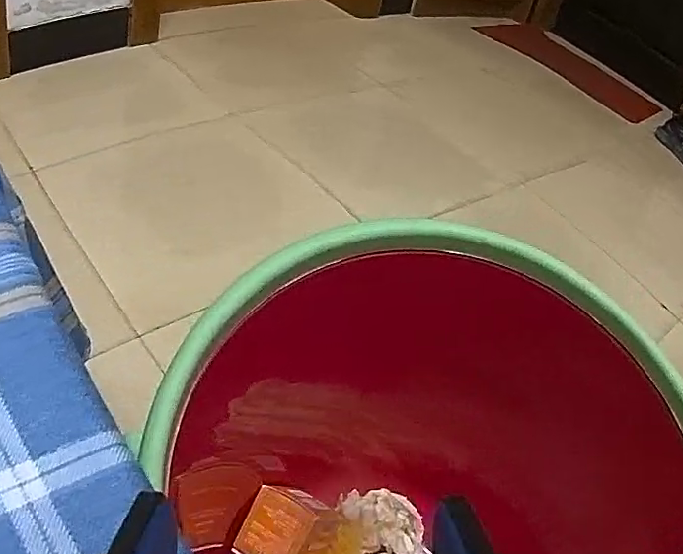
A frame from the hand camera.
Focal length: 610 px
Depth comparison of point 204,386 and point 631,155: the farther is point 631,155.
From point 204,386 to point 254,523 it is 16.6 cm.
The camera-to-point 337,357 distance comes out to 30.0 cm.
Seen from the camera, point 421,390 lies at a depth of 33.5 cm.
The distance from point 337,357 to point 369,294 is 4.2 cm.
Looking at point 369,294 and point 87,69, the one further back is point 87,69.
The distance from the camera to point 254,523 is 35.0 cm.
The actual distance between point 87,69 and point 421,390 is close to 143.1 cm.
